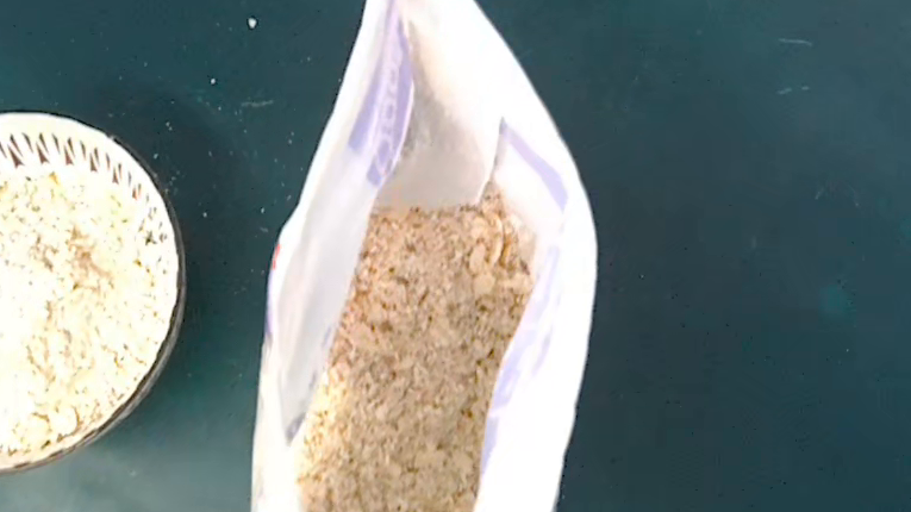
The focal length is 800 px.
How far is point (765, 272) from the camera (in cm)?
33.9
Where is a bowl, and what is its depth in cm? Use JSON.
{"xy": [12, 144], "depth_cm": 28.4}
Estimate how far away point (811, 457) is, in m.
0.322
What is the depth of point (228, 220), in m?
0.333
